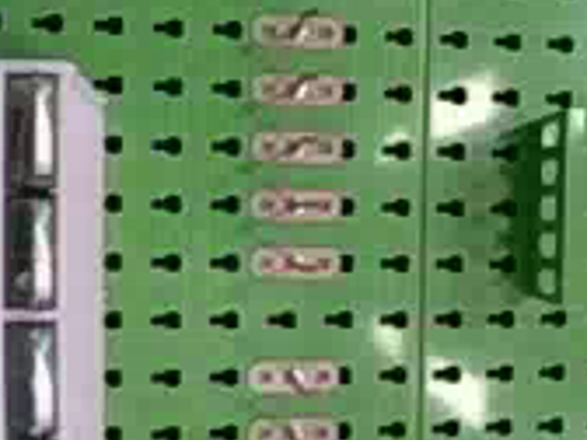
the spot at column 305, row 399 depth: 0.729 m.
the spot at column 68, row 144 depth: 0.562 m.
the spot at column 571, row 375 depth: 0.754 m.
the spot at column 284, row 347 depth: 0.727 m.
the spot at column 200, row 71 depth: 0.723 m.
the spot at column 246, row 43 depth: 0.727 m.
